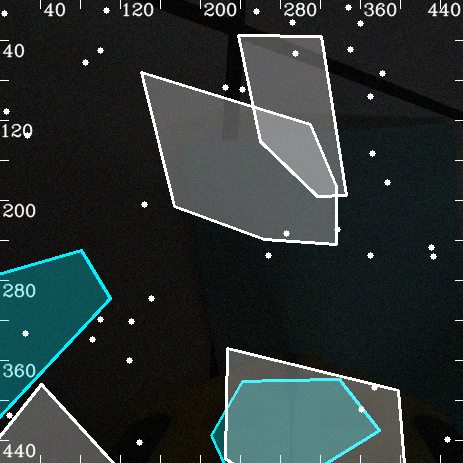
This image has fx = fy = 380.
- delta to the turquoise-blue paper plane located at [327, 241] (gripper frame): 0.4 inches right, 1.0 inches up, 0.9 inches forward
